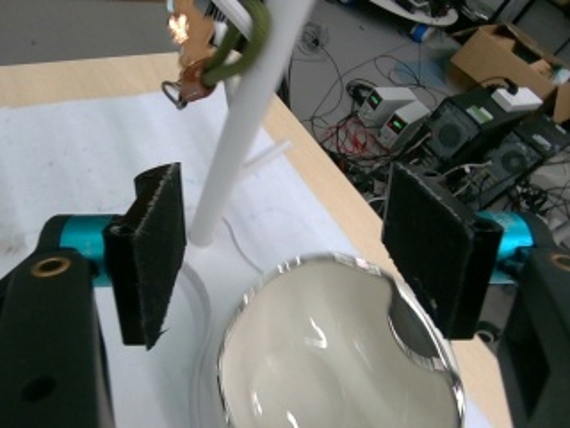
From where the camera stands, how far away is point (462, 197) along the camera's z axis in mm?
1560

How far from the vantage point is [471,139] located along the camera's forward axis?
131.5 cm

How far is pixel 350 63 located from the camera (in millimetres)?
2023

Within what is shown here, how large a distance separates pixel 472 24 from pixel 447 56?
0.416 meters

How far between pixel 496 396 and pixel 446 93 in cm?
212.2

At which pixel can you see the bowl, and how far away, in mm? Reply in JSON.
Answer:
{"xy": [323, 357], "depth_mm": 265}

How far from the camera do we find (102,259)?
0.076 meters

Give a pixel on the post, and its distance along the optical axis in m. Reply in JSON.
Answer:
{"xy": [241, 134], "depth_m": 0.223}

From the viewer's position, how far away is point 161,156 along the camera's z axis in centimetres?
36.1

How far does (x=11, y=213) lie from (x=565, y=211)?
6.472ft

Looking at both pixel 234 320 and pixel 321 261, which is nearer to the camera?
pixel 234 320

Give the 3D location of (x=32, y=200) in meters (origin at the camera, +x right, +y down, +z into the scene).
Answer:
(-0.198, -0.010, 0.288)

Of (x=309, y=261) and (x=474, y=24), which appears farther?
(x=474, y=24)

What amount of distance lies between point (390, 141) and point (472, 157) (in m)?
0.304

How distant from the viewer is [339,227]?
1.256ft

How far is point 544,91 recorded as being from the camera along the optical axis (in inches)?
77.84

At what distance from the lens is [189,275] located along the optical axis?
295 millimetres

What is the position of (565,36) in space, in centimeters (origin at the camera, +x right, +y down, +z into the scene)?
(167.7, -106.5, 245.3)

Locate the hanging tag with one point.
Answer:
(202, 54)

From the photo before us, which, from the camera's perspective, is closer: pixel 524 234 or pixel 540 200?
pixel 524 234
